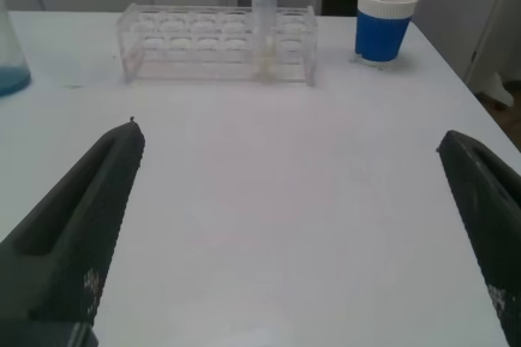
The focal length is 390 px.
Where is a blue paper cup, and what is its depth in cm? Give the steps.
Pixel: (383, 13)
Edge pixels: (356, 23), (407, 26)
Size in the image = √((407 − 356)² + (26 − 23)²) = 51 px
Physical size ≈ 6.4 cm
Distance from the camera = focal length × physical size ÷ size in the image = 390 × 6.4 ÷ 51 = 48.9 cm
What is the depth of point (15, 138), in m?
0.400
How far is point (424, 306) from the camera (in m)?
0.264
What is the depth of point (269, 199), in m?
0.339
